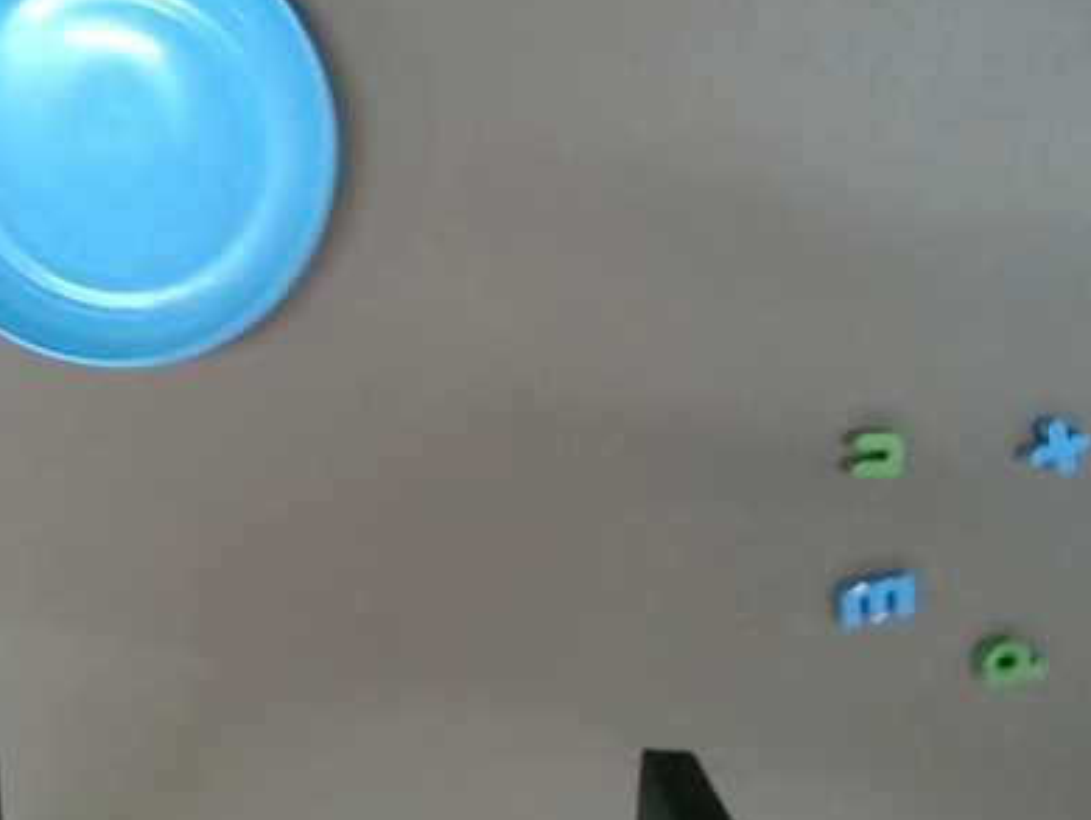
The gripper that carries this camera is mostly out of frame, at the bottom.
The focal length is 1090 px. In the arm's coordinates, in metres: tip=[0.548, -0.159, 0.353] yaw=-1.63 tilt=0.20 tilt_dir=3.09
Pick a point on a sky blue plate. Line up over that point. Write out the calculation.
Sky blue plate: at (102, 107)
Going straight down, the gripper lands at: (361, 315)
Gap right in the picture ≈ -0.113 m
Gap up in the picture ≈ 0.097 m
Picture right, in the arm's axes = (cos(yaw), sin(yaw)) = (cos(-1.63), sin(-1.63)) = (-0.059, -0.998)
Picture up, in the arm's axes = (-sin(yaw), cos(yaw)) = (0.998, -0.059)
Move = gap right × picture right + gap up × picture up = -0.113 × (-0.059, -0.998) + 0.097 × (0.998, -0.059) = (0.103, 0.107) m
Target = tip + move = (0.548, -0.159) + (0.103, 0.107) = (0.651, -0.052) m
Length of the move = √(0.103² + 0.107²) = 0.149 m
Lined up before moving (within 0.02 m)? 0.149 ≥ 0.02, so no
